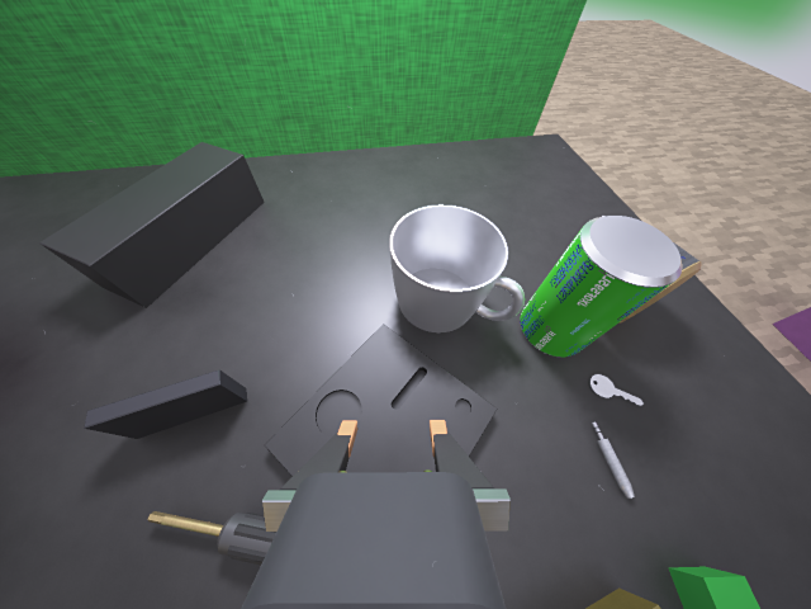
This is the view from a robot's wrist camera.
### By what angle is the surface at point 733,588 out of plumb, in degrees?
90

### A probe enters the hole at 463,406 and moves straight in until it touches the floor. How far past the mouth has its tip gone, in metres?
0.004

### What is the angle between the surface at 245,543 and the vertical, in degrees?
83

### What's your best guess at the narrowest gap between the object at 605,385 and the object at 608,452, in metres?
0.027

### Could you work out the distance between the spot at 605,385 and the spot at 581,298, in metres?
0.108

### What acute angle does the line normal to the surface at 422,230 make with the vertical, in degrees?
86

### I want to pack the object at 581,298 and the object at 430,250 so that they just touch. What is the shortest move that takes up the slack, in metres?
0.017

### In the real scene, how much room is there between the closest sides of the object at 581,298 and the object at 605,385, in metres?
0.023

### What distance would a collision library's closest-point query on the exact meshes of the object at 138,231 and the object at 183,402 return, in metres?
0.119

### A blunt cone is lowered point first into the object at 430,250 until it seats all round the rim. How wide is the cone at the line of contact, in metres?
0.096

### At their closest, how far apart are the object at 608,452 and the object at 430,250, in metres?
0.108

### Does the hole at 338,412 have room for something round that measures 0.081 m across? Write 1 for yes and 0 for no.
0

